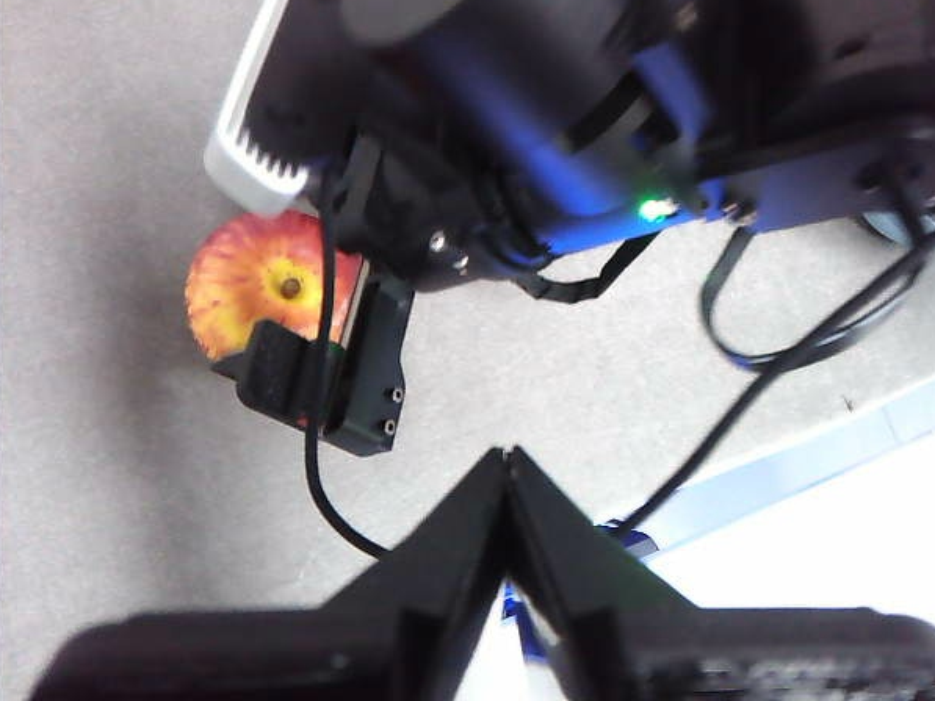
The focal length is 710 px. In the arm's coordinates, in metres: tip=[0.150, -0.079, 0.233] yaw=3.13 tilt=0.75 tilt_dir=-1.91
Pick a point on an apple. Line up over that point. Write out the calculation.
Apple: pixel (251, 282)
Spot straight below the gripper: (366, 552)
Offset right in the image ≈ -0.059 m
Offset up in the image ≈ 0.100 m
Image right, in the arm's axes = (cos(yaw), sin(yaw)) = (cos(3.13), sin(3.13)) = (-1.000, 0.012)
Image up, in the arm's axes = (-sin(yaw), cos(yaw)) = (-0.012, -1.000)
Move = offset right × image right + offset up × image up = -0.059 × (-1.000, 0.012) + 0.100 × (-0.012, -1.000) = (0.058, -0.101) m
Goal = tip + move = (0.150, -0.079) + (0.058, -0.101) = (0.208, -0.180) m
Length of the move = √(0.058² + (-0.101)²) = 0.116 m
Already lined up (within 0.02 m)? 0.116 ≥ 0.02, so no
